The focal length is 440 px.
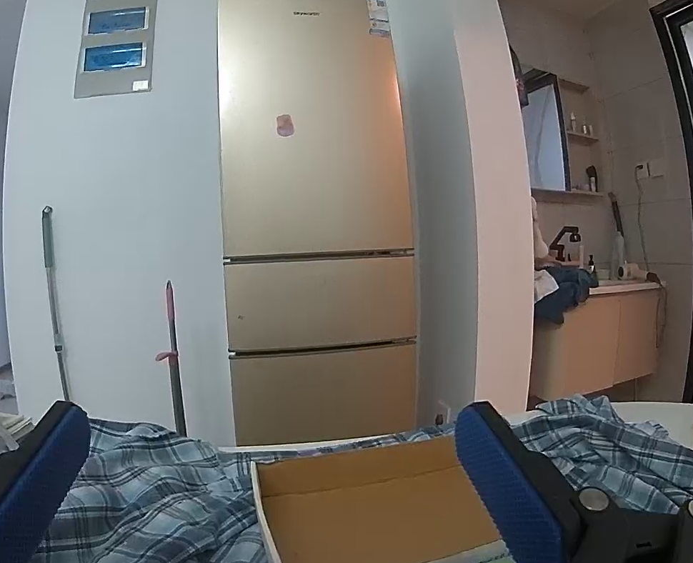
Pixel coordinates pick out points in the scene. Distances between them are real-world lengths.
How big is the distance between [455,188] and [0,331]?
141.47 inches

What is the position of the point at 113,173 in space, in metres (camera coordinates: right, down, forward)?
(-0.870, -0.416, 1.462)

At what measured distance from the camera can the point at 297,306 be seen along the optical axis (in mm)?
1146

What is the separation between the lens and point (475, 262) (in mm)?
1381

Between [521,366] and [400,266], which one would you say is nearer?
[400,266]

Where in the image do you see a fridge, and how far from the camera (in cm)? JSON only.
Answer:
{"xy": [318, 216], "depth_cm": 115.0}

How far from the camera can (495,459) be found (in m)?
0.093

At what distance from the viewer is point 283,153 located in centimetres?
111.9

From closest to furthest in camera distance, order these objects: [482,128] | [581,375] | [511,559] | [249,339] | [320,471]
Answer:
[511,559]
[320,471]
[249,339]
[482,128]
[581,375]

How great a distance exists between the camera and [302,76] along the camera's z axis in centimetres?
112.2

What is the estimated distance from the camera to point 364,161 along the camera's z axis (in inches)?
46.30

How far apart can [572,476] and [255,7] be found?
1304mm

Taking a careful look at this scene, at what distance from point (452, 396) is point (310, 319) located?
0.693m

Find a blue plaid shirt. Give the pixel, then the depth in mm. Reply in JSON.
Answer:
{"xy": [146, 531], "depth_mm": 274}

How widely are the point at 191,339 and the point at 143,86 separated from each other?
3.354 feet

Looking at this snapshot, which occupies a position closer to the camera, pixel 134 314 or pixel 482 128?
pixel 482 128

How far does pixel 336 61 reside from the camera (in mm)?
1144

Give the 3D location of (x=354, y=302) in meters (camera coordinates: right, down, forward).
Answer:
(0.023, 0.056, 1.183)

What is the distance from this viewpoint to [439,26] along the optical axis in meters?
1.414
